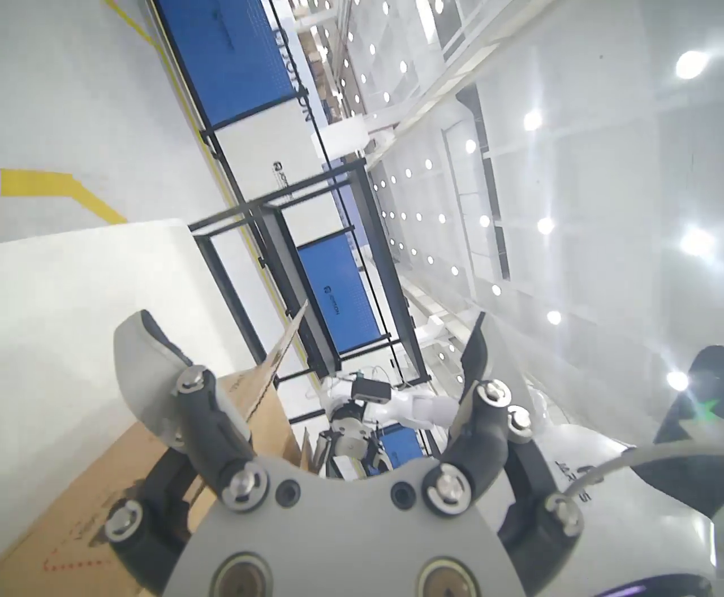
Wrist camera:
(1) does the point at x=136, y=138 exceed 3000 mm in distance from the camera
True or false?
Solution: False
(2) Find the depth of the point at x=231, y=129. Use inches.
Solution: 106.8
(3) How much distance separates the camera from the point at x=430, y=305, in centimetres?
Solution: 634.1
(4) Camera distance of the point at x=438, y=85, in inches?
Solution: 153.4
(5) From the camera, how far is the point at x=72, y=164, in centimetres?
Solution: 106.6
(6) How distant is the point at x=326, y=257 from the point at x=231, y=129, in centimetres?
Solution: 163.4
